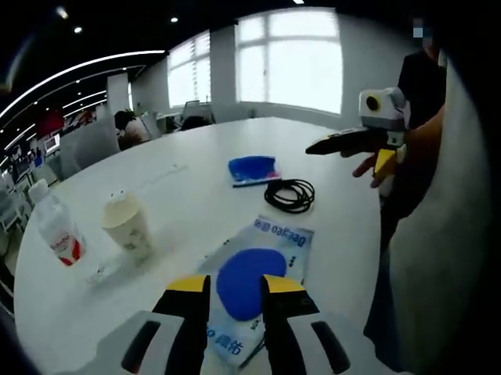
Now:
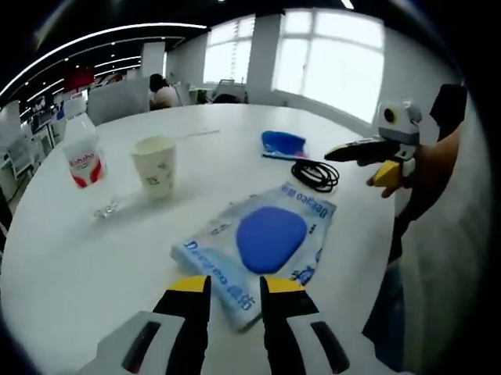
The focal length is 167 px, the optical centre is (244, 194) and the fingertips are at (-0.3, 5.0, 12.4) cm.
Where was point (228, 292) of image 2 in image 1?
[217, 343]
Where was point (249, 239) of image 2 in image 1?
[230, 289]
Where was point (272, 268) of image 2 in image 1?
[255, 313]
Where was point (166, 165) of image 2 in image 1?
[137, 230]
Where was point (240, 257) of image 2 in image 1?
[224, 308]
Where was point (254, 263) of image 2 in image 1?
[237, 312]
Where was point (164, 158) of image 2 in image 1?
[134, 224]
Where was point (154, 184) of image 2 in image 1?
[132, 249]
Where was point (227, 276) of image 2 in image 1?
[214, 328]
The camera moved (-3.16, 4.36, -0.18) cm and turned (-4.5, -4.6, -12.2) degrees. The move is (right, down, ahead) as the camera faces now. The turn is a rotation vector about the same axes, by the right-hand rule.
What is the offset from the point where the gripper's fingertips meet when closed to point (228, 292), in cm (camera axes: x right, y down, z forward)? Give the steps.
Match in image 1: (217, 343)
Lens distortion: too large to triangulate
Estimated depth ≈ 13.5 cm
Right of the camera ≈ -1.5 cm
Down from the camera ≈ 9.1 cm
From the fingertips = (right, down, depth) − fingertips = (-1.5, 9.1, 13.5) − (-0.3, 5.0, 12.4) = (-1.2, 4.1, 1.1) cm
Is that point where the fingertips would close? no
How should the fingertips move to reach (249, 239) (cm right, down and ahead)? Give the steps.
Match in image 1: (230, 289)
Lens distortion: too large to triangulate
Estimated depth ≈ 19.2 cm
Right of the camera = (x − centre x) × depth ÷ focal length = (249 − 244) × 19.2 ÷ 167 = 0.6 cm
Down from the camera = (y − centre y) × depth ÷ focal length = (239 − 194) × 19.2 ÷ 167 = 5.2 cm
From the fingertips = (right, down, depth) − fingertips = (0.6, 5.2, 19.2) − (-0.3, 5.0, 12.4) = (0.9, 0.2, 6.8) cm
Is that point where the fingertips would close? no
